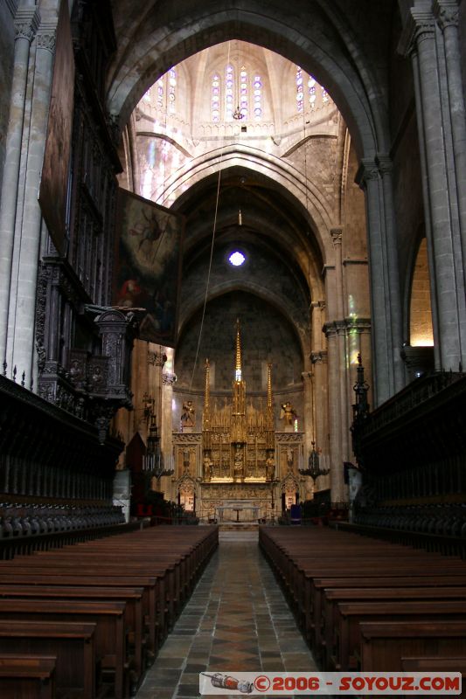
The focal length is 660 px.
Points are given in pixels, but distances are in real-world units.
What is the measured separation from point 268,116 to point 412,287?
16.4 m

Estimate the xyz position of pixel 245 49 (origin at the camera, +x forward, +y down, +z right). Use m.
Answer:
(29.75, -13.48, 0.55)

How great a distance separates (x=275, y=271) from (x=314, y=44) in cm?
1887

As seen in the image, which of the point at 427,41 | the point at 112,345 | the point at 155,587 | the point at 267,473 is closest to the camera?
the point at 155,587

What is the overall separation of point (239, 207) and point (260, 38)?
42.5ft

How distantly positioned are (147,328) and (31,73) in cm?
829

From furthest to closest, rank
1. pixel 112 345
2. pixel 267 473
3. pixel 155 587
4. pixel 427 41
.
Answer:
pixel 267 473
pixel 112 345
pixel 427 41
pixel 155 587

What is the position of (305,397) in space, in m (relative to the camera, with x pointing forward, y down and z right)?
(36.19, 2.65, 3.96)

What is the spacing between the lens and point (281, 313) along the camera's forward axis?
124ft

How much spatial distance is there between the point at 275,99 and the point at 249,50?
2.76m

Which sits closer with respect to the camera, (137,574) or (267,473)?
(137,574)

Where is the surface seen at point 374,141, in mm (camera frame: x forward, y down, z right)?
(17766, -5591, 3797)

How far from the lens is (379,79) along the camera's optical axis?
18.0 metres

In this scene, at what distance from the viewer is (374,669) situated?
267 centimetres

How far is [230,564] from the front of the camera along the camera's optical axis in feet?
42.7

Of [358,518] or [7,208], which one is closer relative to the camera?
[7,208]

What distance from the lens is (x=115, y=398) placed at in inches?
535

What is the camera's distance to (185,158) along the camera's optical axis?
93.1 ft

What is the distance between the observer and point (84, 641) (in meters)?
2.76

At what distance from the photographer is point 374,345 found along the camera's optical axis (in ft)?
54.0

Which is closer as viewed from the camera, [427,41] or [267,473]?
[427,41]

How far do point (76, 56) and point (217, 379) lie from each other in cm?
2645

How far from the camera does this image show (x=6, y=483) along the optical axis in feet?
29.2
